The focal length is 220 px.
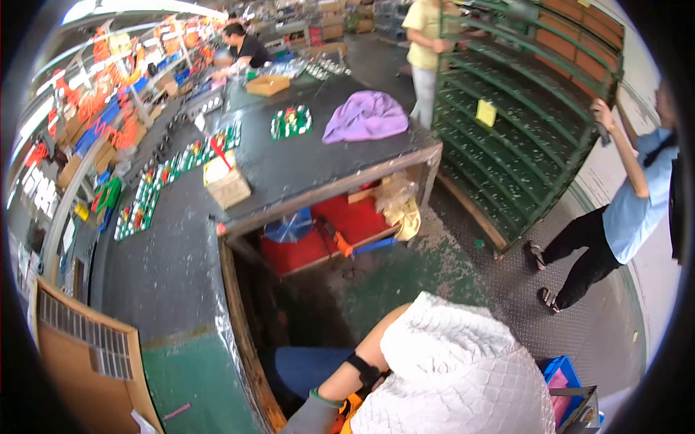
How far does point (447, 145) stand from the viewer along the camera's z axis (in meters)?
1.281

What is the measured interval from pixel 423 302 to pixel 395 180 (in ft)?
2.288

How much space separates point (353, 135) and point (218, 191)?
45.7cm

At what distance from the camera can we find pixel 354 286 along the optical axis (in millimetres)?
1184

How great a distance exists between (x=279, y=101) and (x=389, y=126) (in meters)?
0.599

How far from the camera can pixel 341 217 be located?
107.9 centimetres

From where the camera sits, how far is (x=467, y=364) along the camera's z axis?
0.130m

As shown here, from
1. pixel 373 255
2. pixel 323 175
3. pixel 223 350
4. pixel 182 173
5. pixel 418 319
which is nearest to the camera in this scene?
pixel 418 319

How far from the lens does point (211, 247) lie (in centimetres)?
55.5

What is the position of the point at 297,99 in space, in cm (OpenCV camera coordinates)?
(-24.4, -53.0, 96.6)

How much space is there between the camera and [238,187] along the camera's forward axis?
0.580 metres

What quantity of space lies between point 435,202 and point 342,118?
3.316ft

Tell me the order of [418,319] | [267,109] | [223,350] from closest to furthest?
[418,319]
[223,350]
[267,109]

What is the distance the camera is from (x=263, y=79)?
114.4 centimetres

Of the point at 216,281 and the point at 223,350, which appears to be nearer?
the point at 223,350

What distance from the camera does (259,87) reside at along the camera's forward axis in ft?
3.618

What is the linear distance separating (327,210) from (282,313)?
58.5 centimetres

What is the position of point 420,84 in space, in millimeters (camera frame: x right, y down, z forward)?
(488, -836, 1268)

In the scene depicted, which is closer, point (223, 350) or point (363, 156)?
point (223, 350)

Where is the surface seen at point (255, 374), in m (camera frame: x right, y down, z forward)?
(-0.218, 0.393, 0.384)

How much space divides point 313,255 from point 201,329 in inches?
23.38

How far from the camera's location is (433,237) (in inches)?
51.93
